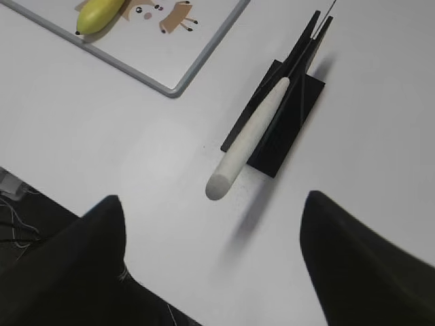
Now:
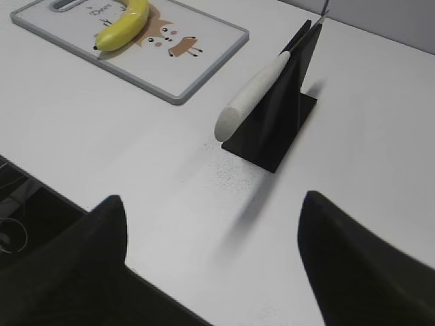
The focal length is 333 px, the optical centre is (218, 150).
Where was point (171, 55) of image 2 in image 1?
[163, 31]
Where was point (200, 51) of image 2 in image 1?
[196, 22]
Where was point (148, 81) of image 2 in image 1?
[140, 69]
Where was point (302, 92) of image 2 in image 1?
[308, 74]
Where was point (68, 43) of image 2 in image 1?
[48, 23]
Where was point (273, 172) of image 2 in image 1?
[273, 176]
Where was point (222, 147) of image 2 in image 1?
[221, 148]
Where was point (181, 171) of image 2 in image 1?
[181, 180]
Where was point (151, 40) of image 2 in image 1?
[140, 10]
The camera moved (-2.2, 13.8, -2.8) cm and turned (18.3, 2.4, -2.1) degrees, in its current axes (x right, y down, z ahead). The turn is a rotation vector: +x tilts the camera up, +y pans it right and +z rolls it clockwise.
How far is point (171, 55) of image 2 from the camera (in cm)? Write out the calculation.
Match in image 1: (163, 31)
Lens distortion: small
Corrected for the turn = (163, 31) rotated by (-18.3, -2.4, 2.1) degrees = (154, 140)
Shift in y = 140 − 55 = 85 px
Pixels from centre = 140 − 150 = -10 px
Depth = (focal length × move down − pixels from centre × move ahead) / shift = (333 × 13.8 − (-10) × (-2.8)) / 85 = (4595.4 − 28) / 85 = 4567.4 / 85 = 53.7 cm
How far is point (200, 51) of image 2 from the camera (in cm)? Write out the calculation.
Match in image 1: (196, 22)
Lens distortion: small
Corrected for the turn = (196, 22) rotated by (-18.3, -2.4, 2.1) degrees = (186, 133)
Shift in y = 133 − 51 = 82 px
Pixels from centre = 133 − 150 = -17 px
Depth = (focal length × move down − pixels from centre × move ahead) / shift = (333 × 13.8 − (-17) × (-2.8)) / 82 = (4595.4 − 47.6) / 82 = 4547.8 / 82 = 55.5 cm
